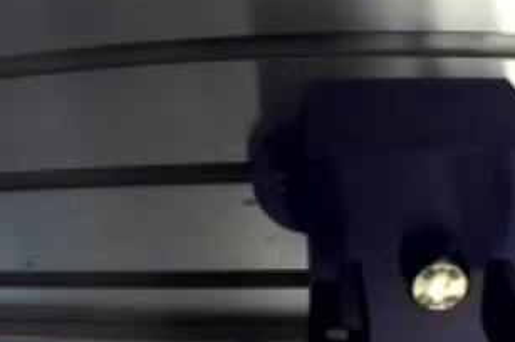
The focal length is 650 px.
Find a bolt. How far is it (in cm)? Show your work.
Pixel: (438, 284)
Endpoints: (422, 305), (460, 267)
Apparent size = √((460 - 422)² + (305 - 267)²) = 54 px
True size ≈ 1.5 cm
Depth = focal length · true size / apparent size = 650 · 1.5 / 54 = 18.1 cm
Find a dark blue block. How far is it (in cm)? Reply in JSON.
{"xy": [435, 153], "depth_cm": 16.9}
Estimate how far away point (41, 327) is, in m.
0.288
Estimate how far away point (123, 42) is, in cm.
22.4
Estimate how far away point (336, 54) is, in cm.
22.7
